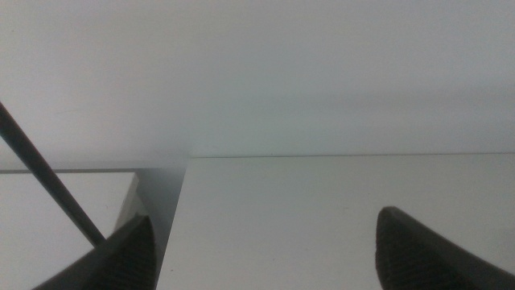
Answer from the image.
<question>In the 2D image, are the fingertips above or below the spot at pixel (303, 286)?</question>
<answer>The fingertips appear above the spot at pixel (303, 286) in the 2D image.</answer>
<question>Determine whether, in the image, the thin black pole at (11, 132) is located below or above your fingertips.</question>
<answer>In the image, the thin black pole at (11, 132) is above the fingertips.</answer>
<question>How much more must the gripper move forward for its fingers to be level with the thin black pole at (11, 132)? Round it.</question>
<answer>9 inches more.</answer>
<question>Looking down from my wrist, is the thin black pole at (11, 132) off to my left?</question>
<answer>yes</answer>
